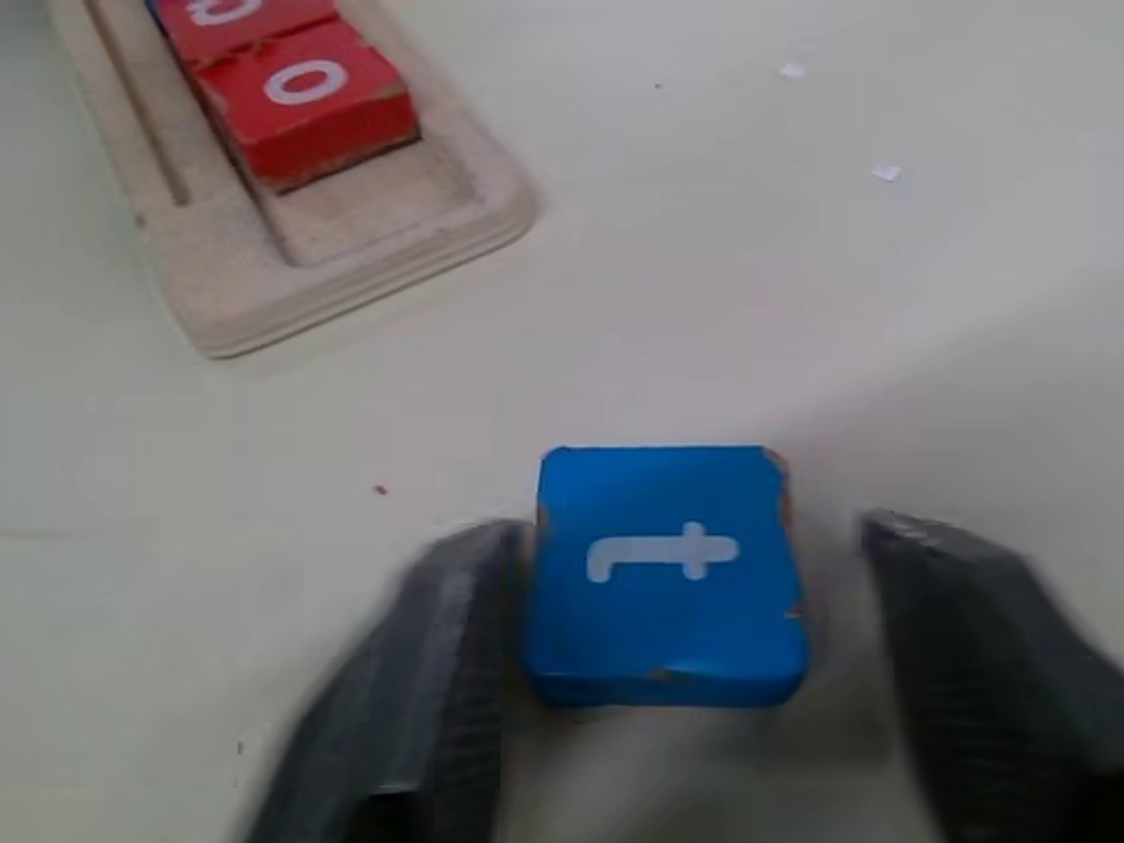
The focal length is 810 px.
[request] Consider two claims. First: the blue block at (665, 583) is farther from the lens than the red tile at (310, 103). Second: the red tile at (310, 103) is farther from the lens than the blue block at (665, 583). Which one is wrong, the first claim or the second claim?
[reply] the first claim
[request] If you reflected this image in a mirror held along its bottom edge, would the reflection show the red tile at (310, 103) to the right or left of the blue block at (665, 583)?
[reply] left
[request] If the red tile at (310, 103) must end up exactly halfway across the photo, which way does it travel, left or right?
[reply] right
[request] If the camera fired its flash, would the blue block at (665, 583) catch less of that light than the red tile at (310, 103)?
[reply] no
